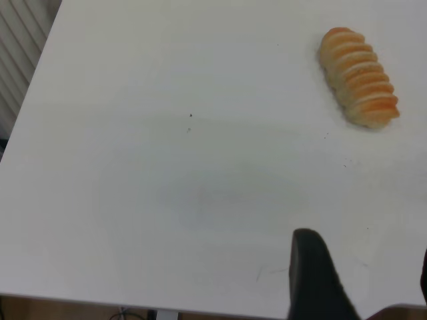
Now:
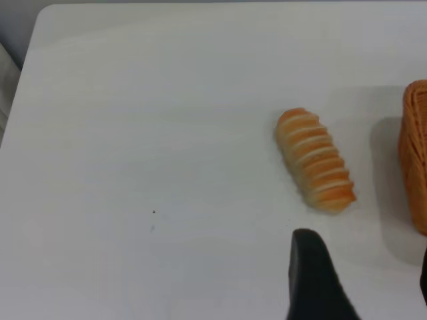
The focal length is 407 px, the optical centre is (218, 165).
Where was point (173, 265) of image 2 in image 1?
[208, 165]
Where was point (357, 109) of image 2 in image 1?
[402, 37]
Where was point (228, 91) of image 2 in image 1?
[271, 13]
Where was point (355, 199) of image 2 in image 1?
[398, 115]
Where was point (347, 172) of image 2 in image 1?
[391, 87]
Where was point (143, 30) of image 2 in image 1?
out of view
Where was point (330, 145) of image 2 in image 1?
[375, 61]
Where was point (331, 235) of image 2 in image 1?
[371, 150]
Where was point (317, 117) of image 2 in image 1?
[362, 37]
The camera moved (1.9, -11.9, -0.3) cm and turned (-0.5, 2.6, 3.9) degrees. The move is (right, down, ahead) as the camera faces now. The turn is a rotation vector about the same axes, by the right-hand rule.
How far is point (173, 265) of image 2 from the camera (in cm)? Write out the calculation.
In image 1: (208, 165)
Lens distortion: small
With the camera's turn undone = (208, 165) rotated by (0.5, -2.6, -3.9) degrees = (189, 163)
Shift in y = 163 - 265 = -102 px
Pixels from centre = 163 - 165 = -2 px
Depth = (focal length * move down - pixels from centre * move ahead) / shift = (407 * (-11.9) - (-2) * (-0.3)) / (-102) = (-4843.3 - 0.6) / (-102) = -4843.9 / (-102) = 47.5 cm
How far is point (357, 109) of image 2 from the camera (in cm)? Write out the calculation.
In image 1: (402, 37)
Lens distortion: small
With the camera's turn undone = (402, 37) rotated by (0.5, -2.6, -3.9) degrees = (372, 24)
Shift in y = 24 - 109 = -85 px
Pixels from centre = 24 - 165 = -141 px
Depth = (focal length * move down - pixels from centre * move ahead) / shift = (407 * (-11.9) - (-141) * (-0.3)) / (-85) = (-4843.3 - 42.3) / (-85) = -4885.6 / (-85) = 57.5 cm
